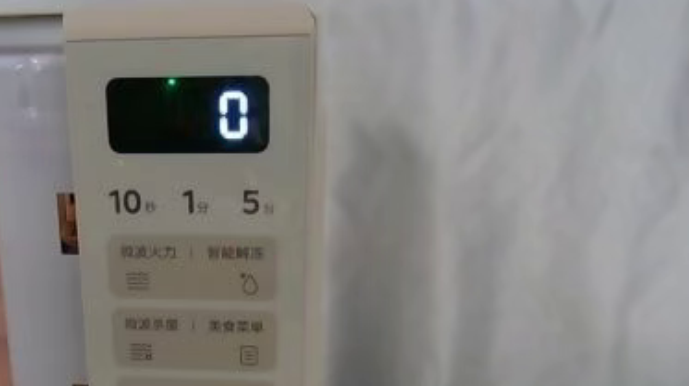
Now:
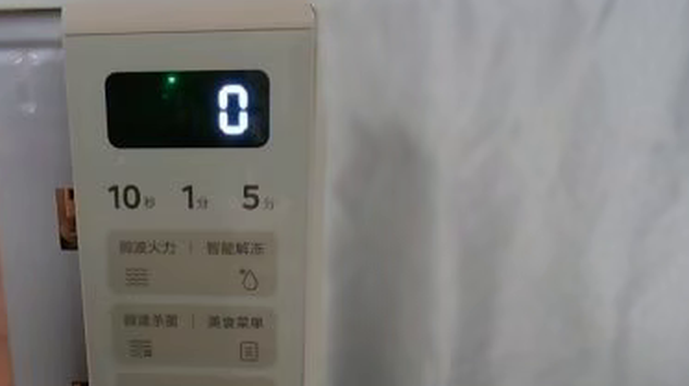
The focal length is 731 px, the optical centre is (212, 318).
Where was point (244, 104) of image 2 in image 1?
[245, 109]
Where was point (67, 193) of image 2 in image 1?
[68, 197]
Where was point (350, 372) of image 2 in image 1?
[348, 375]
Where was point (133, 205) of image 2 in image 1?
[134, 210]
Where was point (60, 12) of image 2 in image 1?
[61, 17]
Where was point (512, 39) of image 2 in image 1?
[511, 43]
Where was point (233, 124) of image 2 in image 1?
[234, 129]
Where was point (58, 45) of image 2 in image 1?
[59, 50]
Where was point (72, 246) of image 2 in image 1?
[73, 250]
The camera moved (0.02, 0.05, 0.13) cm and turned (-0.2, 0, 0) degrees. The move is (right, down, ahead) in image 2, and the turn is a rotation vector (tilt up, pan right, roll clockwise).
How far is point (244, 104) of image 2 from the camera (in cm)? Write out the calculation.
Same point in image 1: (245, 109)
Lens distortion: small
Without the rotation = (245, 109) rotated by (0.2, 0, 0) degrees = (245, 106)
Parallax in y = 106 - 104 = 2 px, too small to triangulate
Estimated depth: about 23.3 cm
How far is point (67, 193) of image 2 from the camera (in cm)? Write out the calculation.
Same point in image 1: (68, 197)
Lens distortion: small
Without the rotation = (68, 197) rotated by (0.2, 0, 0) degrees = (68, 194)
Parallax in x = 68 - 67 = 1 px, too small to triangulate
Estimated depth: about 25.2 cm
